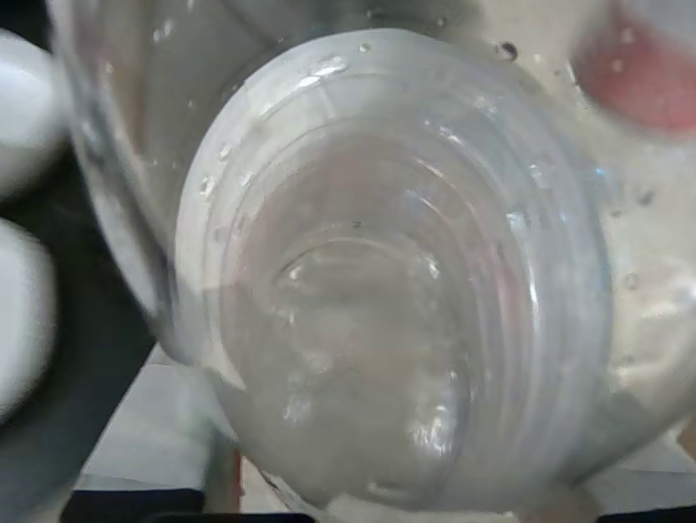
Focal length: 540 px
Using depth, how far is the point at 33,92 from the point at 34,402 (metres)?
They're about 0.156 metres apart.
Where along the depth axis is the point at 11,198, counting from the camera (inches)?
Roughly 9.4 inches from the viewpoint.
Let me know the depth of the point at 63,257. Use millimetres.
Its depth is about 230 millimetres.
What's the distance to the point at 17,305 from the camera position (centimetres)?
Maybe 20.9 centimetres.
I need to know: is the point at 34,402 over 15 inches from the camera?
no
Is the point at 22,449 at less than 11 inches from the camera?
yes
